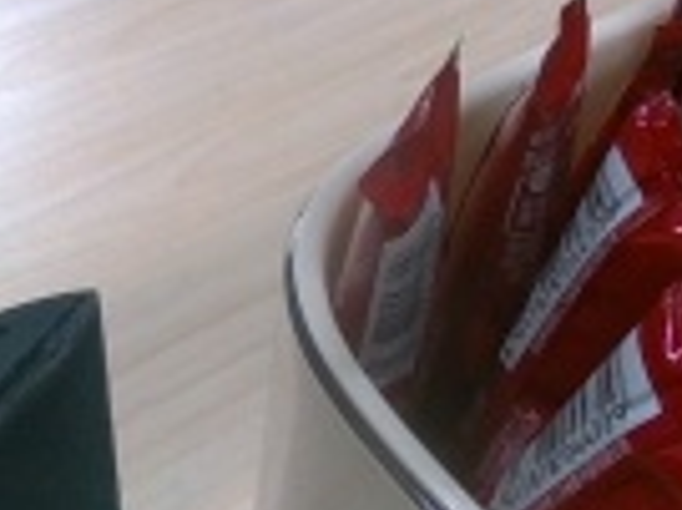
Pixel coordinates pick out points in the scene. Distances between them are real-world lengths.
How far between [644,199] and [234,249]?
0.667 ft

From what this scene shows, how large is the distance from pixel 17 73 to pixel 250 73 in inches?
2.98

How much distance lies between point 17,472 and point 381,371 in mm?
66

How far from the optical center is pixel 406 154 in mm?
117

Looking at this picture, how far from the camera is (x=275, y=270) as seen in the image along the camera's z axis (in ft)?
1.073

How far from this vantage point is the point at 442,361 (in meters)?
0.159

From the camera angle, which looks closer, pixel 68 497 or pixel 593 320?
pixel 68 497

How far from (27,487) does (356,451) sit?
1.86 inches

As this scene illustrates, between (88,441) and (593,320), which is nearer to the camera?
(88,441)

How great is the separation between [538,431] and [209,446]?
0.462ft

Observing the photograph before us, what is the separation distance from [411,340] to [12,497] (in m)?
0.071

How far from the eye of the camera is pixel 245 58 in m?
0.390

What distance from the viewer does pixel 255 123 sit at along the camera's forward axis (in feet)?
1.200

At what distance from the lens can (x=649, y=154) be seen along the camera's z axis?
0.134 meters

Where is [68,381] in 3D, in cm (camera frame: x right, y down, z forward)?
(-2.2, 1.0, 8.9)

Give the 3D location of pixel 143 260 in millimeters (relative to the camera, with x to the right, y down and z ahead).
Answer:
(-55, 2, 316)

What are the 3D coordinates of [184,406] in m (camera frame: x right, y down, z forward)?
(-0.039, 0.039, 0.283)

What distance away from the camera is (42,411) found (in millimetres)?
84

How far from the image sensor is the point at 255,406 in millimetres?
286

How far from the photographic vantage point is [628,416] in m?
0.121
